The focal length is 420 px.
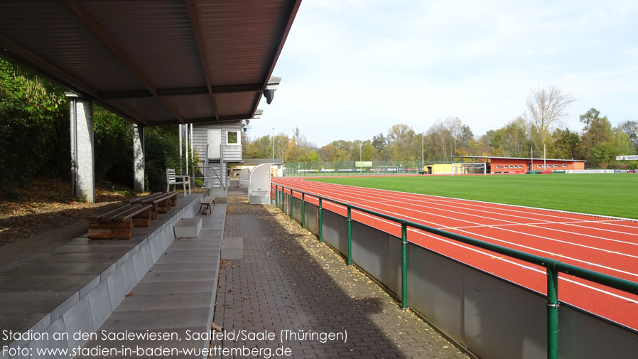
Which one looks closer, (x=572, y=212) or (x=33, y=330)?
(x=33, y=330)

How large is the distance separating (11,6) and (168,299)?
17.7ft

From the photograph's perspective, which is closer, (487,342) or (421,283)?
(487,342)

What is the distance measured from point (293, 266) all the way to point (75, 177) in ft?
32.6

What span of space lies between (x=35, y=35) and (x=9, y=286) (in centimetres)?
608

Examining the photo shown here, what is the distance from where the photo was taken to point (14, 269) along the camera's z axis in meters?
4.48

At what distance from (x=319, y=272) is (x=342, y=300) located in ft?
5.16

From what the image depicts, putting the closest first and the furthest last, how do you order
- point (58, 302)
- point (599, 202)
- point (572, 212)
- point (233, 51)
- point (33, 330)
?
point (33, 330)
point (58, 302)
point (233, 51)
point (572, 212)
point (599, 202)

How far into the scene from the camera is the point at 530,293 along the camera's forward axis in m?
3.24

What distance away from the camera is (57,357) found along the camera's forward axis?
296 cm

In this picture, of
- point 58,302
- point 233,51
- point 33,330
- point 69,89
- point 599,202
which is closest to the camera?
point 33,330

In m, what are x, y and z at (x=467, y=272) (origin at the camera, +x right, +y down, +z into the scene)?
(1.40, 0.88, 4.00)

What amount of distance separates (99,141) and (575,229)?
1974 cm

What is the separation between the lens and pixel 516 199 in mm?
21781

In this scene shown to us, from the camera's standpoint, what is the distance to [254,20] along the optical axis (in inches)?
320

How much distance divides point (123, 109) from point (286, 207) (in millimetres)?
7022

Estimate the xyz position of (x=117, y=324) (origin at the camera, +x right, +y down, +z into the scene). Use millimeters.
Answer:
(-1847, 1329, 3887)

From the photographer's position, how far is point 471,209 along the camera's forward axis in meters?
17.7

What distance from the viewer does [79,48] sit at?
350 inches

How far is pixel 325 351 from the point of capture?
4105 millimetres

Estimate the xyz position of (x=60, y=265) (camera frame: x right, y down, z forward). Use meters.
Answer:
(-2.81, 0.93, 4.61)

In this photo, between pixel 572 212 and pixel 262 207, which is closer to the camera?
pixel 572 212

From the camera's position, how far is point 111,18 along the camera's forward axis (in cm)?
746
